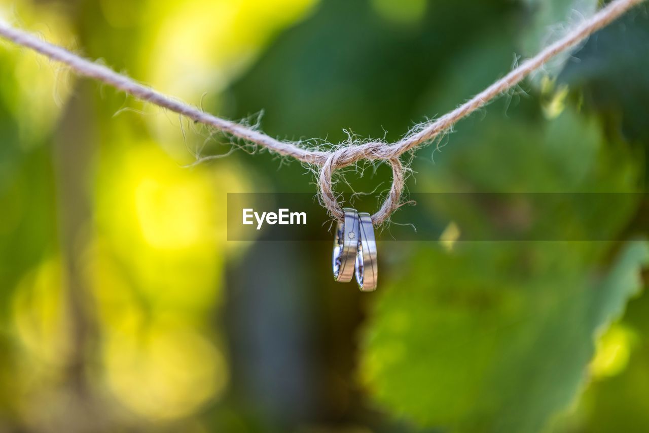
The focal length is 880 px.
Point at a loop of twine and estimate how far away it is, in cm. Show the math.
Position in the image: (350, 159)
Edge pixels: (319, 173), (404, 185)
Apparent size = sqrt((404 - 319)^2 + (185 - 173)^2) = 86 px
True size: about 2.3 cm
Depth = focal length * true size / apparent size = 880 * 2.3 / 86 = 23.5 cm
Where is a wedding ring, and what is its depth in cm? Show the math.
Position in the image: (366, 255)
Edge pixels: (365, 212), (367, 291)
Apparent size = sqrt((367 - 365)^2 + (291 - 212)^2) = 79 px
True size: about 2.1 cm
Depth = focal length * true size / apparent size = 880 * 2.1 / 79 = 23.4 cm
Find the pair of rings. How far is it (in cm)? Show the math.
Position in the image: (356, 250)
Edge pixels: (351, 208), (361, 290)
Apparent size = sqrt((361 - 351)^2 + (290 - 208)^2) = 83 px
True size: about 2.2 cm
Depth = focal length * true size / apparent size = 880 * 2.2 / 83 = 23.3 cm
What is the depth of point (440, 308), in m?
0.350
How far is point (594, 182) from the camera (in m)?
0.323
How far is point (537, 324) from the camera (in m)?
0.333
